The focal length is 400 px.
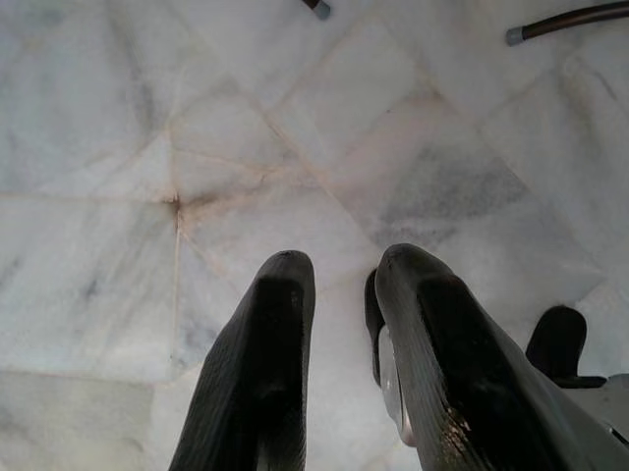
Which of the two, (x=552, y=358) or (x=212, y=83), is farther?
(x=212, y=83)

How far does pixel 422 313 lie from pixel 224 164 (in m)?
0.677

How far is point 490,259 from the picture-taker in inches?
25.58

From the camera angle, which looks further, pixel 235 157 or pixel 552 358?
pixel 235 157

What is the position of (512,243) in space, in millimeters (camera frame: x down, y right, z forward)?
(15, 316, 649)

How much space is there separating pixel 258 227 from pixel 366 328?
24.8 centimetres

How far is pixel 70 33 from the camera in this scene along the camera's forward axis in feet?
2.588

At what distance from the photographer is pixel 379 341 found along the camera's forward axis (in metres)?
0.635

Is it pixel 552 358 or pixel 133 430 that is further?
pixel 133 430

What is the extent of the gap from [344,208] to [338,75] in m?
0.235

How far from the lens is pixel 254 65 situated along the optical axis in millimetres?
714

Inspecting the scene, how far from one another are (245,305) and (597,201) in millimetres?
737

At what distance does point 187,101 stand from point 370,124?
333 millimetres

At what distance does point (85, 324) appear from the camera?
2.324 ft

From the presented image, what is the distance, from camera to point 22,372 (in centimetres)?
71.5

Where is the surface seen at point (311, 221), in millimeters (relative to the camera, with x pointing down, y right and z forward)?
(-23, -12, 680)

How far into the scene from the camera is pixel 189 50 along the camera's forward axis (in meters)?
0.733

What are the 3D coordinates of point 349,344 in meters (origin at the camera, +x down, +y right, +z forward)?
(0.181, 0.051, 0.657)

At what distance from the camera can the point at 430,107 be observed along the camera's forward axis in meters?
0.674

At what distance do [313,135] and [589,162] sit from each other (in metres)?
0.455

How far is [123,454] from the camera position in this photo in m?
0.689
